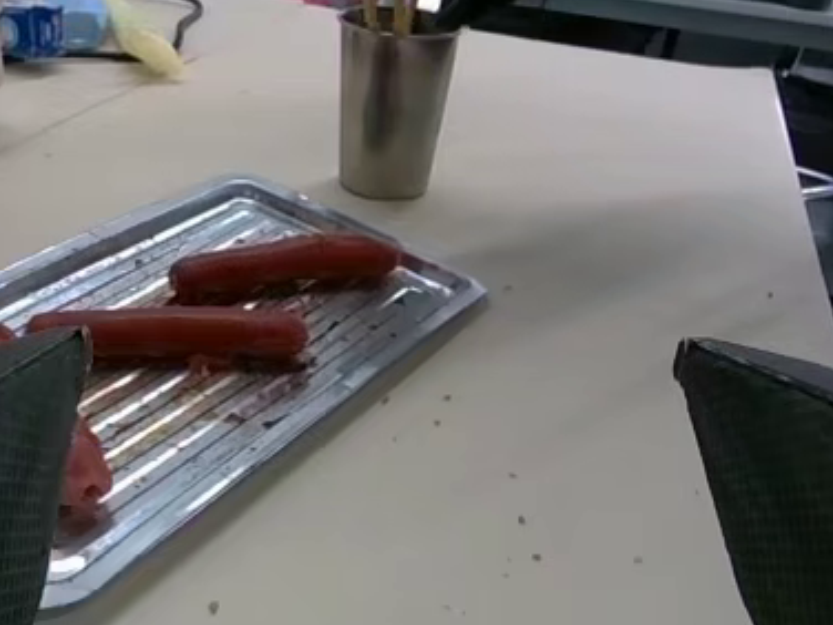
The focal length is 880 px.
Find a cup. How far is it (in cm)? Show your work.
Pixel: (395, 74)
Endpoints: (398, 38), (398, 198)
Size in the image = 198 - 38 = 160 px
True size ~ 7.8 cm
Distance from the camera = focal length * true size / size in the image = 880 * 7.8 / 160 = 42.9 cm
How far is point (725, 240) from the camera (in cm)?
42.6
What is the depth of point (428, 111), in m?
0.424
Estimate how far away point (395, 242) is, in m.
0.385
